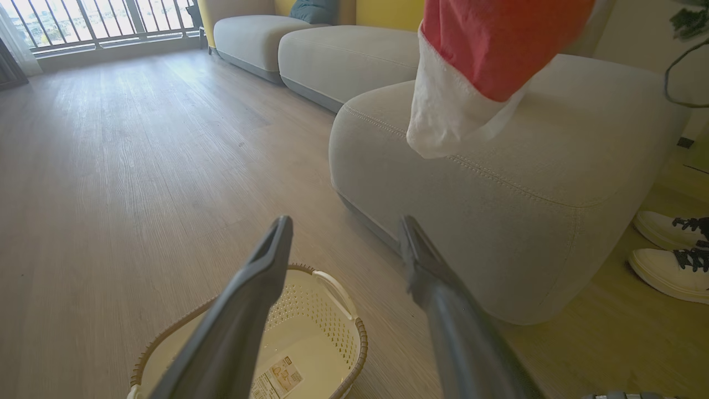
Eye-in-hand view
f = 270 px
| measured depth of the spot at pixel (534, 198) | 36.0 centimeters |
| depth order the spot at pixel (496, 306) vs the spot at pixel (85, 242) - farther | the spot at pixel (85, 242) |
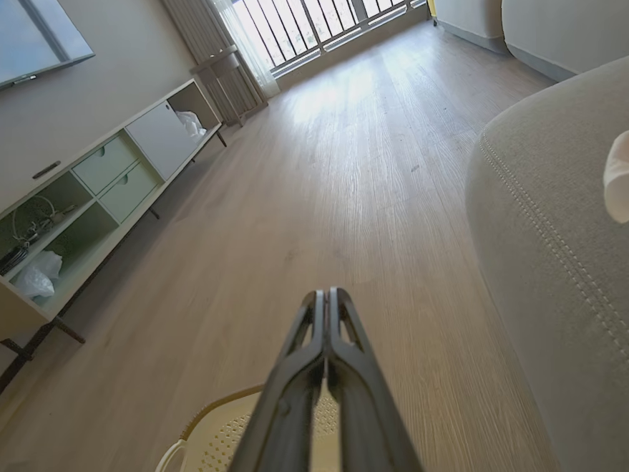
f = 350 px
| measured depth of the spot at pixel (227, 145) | 268.5 centimeters |
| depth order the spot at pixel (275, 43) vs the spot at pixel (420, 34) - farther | the spot at pixel (275, 43) |
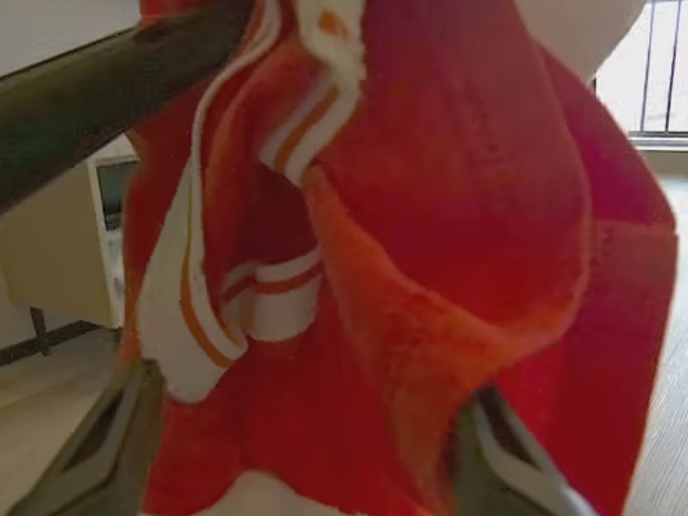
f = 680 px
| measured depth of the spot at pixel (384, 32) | 11.2 centimeters |
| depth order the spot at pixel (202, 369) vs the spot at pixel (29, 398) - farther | the spot at pixel (29, 398) |
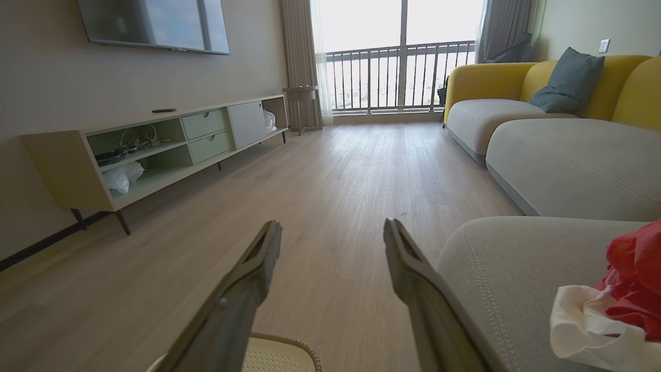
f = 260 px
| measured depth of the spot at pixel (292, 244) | 102.9 centimeters |
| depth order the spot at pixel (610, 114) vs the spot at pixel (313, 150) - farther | the spot at pixel (313, 150) |
